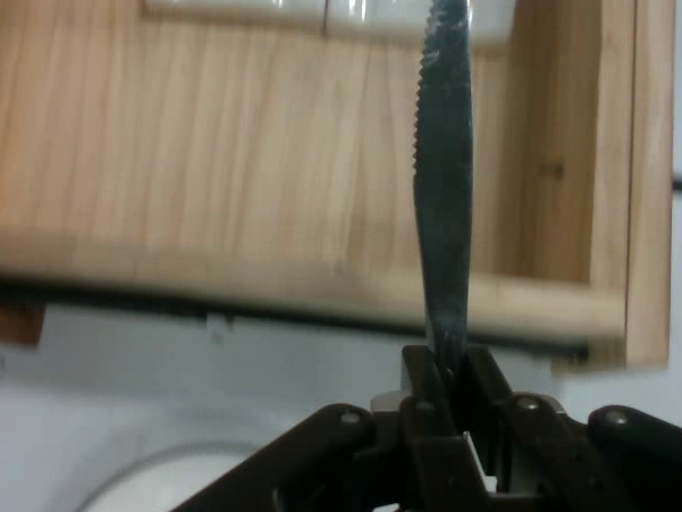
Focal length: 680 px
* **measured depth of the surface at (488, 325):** 11.5 inches
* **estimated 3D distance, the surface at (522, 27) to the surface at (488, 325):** 8.4 inches
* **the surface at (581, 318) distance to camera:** 11.2 inches
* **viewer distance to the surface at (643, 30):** 12.3 inches
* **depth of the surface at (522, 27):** 16.4 inches
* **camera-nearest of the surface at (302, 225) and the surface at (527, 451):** The surface at (527, 451)
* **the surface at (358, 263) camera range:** 15.2 inches
